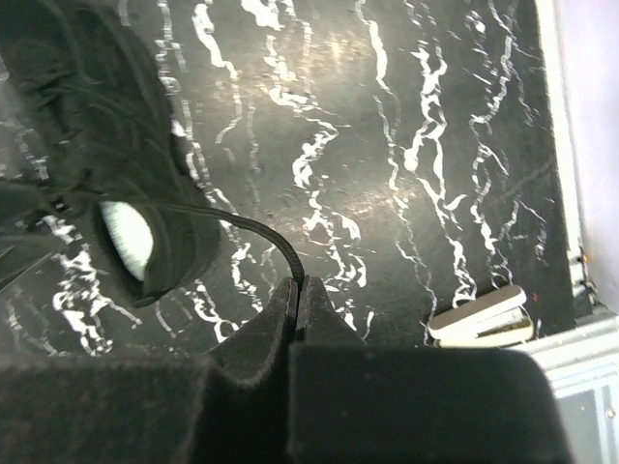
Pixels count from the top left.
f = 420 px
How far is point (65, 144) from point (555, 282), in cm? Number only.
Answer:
48.3
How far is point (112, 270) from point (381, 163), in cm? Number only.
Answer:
25.8
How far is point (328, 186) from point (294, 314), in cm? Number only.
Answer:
31.7
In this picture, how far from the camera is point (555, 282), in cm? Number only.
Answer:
44.7
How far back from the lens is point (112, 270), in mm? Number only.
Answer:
344
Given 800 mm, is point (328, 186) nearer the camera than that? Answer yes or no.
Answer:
yes
